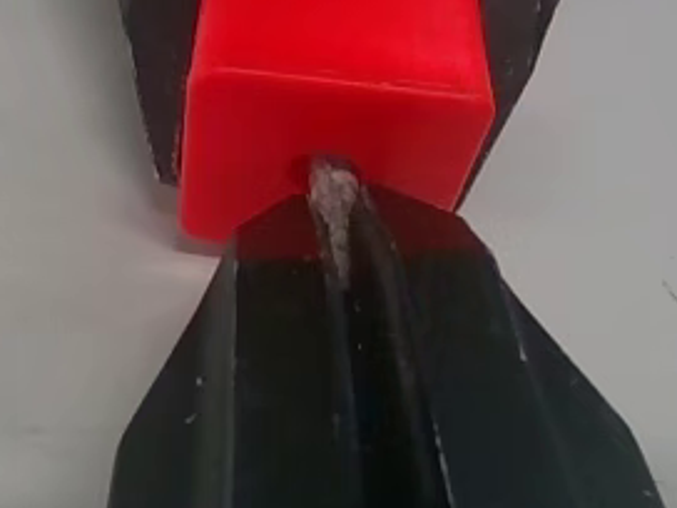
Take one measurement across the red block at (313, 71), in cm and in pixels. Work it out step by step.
Actual size ~ 3.0 cm
Edge pixels: (192, 60), (489, 87)
Apparent size = sqrt((489 - 192)**2 + (87 - 60)**2) = 298 px
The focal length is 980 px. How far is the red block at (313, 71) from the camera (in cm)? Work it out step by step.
Distance from the camera = focal length * actual size / apparent size = 980 * 3.0 / 298 = 9.9 cm
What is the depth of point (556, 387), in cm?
6.6
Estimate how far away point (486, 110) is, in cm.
9.8
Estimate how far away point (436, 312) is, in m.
0.070
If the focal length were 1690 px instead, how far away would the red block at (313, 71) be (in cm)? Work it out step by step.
Distance from the camera = focal length * actual size / apparent size = 1690 * 3.0 / 298 = 17.0 cm
